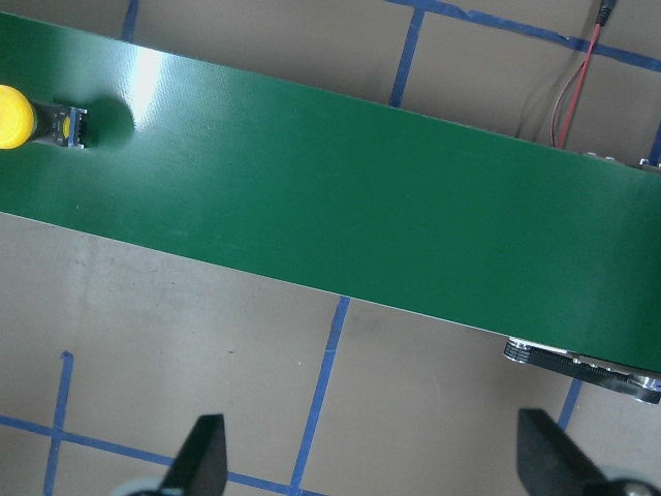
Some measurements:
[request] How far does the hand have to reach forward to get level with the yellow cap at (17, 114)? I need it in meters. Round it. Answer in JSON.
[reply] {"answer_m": 0.16}
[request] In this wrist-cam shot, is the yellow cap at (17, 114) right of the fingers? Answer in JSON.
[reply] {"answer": false}
